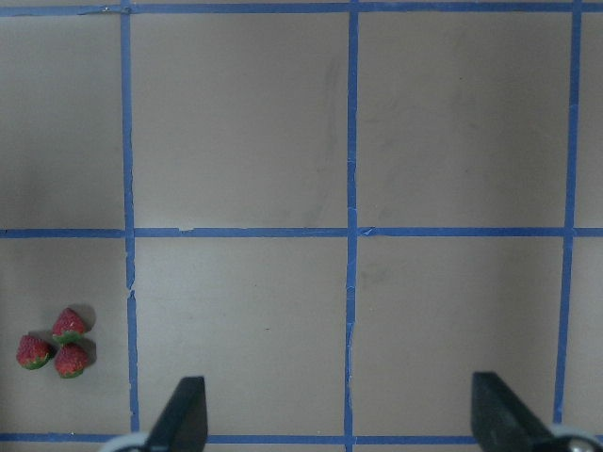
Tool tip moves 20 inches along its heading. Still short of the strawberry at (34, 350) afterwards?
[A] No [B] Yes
[A]

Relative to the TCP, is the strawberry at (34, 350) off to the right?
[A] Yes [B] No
[B]

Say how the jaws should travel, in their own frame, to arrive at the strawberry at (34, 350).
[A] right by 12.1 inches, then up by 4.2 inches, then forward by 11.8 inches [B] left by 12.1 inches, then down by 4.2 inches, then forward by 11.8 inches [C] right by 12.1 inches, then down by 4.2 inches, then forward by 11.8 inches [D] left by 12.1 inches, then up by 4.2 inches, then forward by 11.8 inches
[B]

